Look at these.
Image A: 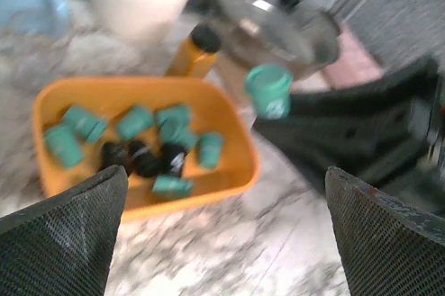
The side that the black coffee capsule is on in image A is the left.
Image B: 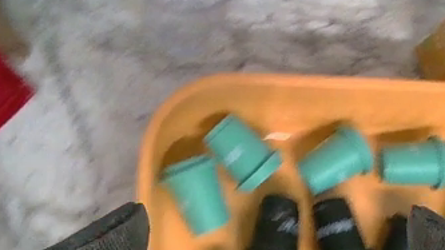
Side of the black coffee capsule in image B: right.
